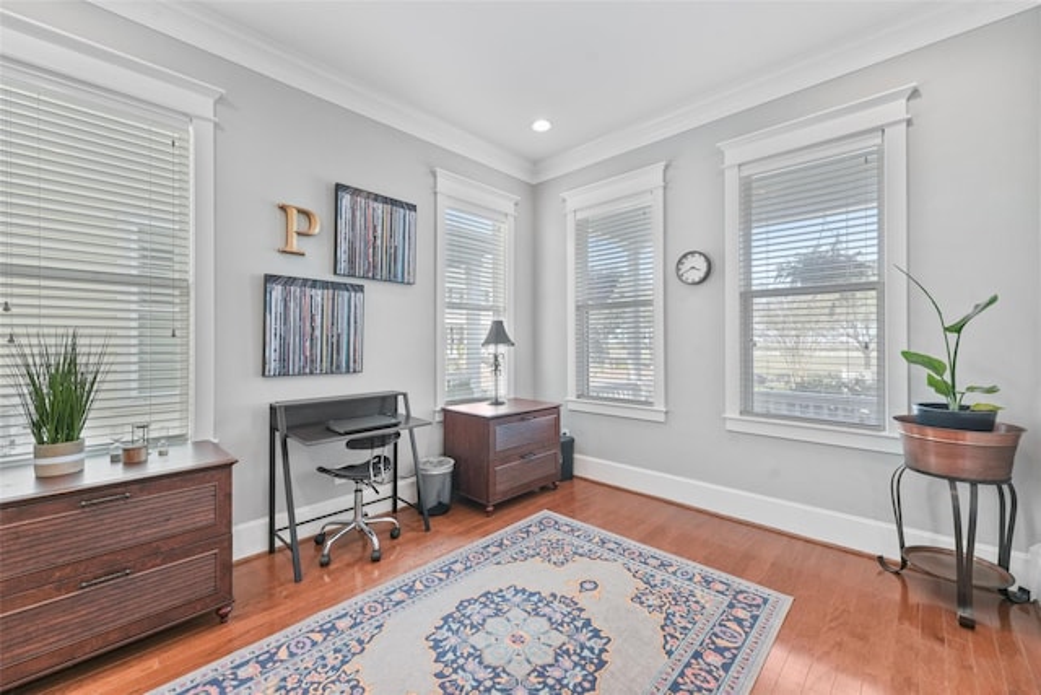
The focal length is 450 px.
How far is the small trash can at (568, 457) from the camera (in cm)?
395.7
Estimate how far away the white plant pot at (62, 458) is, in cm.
173.2
